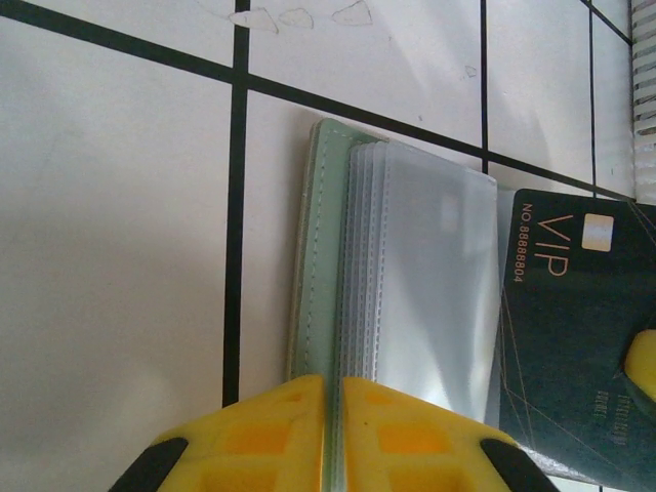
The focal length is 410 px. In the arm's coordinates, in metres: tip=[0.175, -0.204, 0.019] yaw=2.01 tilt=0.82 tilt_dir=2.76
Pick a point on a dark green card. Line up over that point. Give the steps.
Dark green card: at (569, 338)
Spot straight below the gripper: (304, 385)
Error right in the image ~ 0.084 m
Error up in the image ~ 0.007 m
Image right, in the arm's axes = (cos(yaw), sin(yaw)) = (cos(2.01), sin(2.01)) = (-0.425, 0.905)
Image up, in the arm's axes = (-sin(yaw), cos(yaw)) = (-0.905, -0.425)
Move = error right * image right + error up * image up = 0.084 * (-0.425, 0.905) + 0.007 * (-0.905, -0.425) = (-0.042, 0.073) m
New position = tip + move = (0.175, -0.204) + (-0.042, 0.073) = (0.133, -0.131) m
Length of the move = sqrt((-0.042)**2 + 0.073**2) = 0.084 m
Lined up before the move (within 0.02 m)? 0.084 >= 0.02, so no
